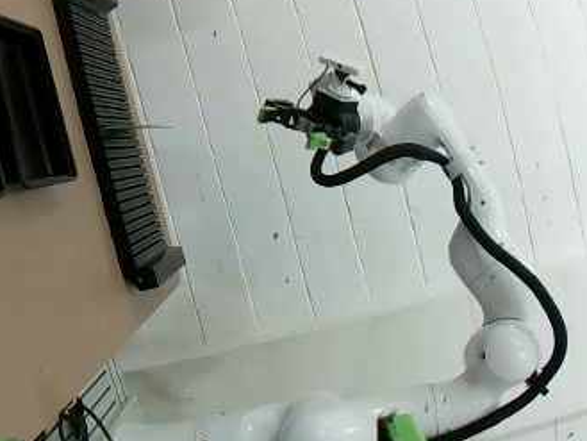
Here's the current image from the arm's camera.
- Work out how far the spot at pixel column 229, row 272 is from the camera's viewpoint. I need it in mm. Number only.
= 2105
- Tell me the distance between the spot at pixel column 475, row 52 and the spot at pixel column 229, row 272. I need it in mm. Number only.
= 1080
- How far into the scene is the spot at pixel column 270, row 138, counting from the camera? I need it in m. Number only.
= 2.05
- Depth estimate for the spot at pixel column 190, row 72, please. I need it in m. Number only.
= 2.05
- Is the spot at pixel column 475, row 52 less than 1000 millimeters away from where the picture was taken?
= no
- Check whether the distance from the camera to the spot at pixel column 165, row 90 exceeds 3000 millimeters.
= no
